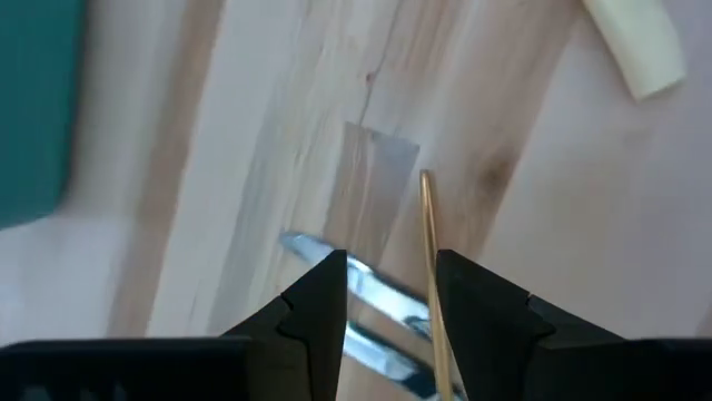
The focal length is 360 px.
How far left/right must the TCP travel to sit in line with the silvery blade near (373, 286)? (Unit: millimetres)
3 left
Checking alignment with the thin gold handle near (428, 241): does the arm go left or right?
right
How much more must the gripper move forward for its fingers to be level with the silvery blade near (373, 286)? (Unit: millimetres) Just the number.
64
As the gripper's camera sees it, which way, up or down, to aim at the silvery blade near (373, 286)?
down
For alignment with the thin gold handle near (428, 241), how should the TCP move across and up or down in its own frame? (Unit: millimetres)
24 right, 22 down
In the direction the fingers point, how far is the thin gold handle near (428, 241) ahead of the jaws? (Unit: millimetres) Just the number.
63
